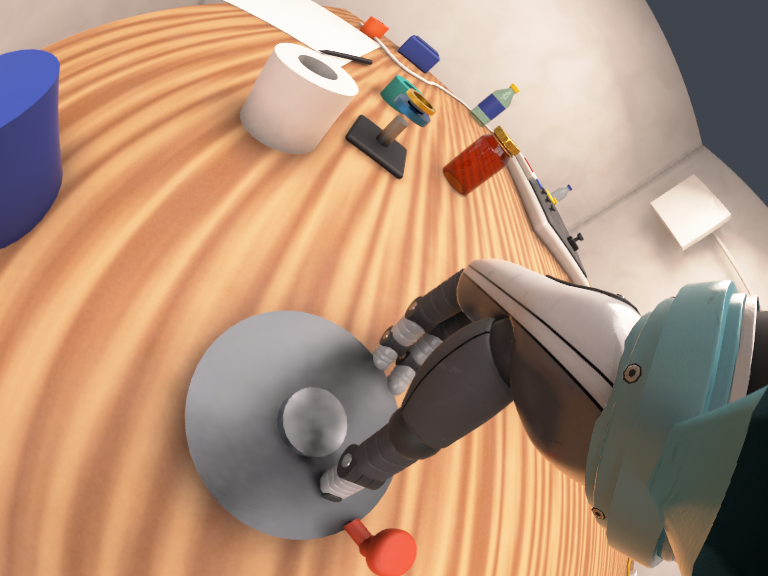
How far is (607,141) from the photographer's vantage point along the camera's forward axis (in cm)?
184.6

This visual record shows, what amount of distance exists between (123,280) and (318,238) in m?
0.15

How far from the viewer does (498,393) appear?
77 millimetres

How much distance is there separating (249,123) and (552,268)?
0.82 metres

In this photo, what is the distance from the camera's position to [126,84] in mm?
149

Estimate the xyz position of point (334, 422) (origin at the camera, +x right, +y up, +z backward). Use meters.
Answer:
(-0.024, -0.065, -0.133)

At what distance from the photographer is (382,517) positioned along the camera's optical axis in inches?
6.00

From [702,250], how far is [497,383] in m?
2.78

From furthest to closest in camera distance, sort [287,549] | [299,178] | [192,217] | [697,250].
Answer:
[697,250] > [299,178] > [192,217] > [287,549]

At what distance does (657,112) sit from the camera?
1.46 metres

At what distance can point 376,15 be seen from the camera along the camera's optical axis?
4.808ft

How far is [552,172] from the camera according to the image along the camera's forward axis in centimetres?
222.2

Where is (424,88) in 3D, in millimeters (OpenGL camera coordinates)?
(133, 657, -822)

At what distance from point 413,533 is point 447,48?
241.3cm

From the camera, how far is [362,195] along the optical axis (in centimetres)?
29.4

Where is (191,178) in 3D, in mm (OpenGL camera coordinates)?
(-137, 78, -171)

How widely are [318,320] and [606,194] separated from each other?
316.3 cm

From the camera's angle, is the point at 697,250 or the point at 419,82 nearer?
the point at 419,82

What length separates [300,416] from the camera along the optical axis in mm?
123

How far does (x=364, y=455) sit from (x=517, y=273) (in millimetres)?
89

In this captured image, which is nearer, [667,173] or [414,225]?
[414,225]

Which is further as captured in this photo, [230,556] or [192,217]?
[192,217]

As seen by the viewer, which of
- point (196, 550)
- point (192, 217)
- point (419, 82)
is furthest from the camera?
point (419, 82)
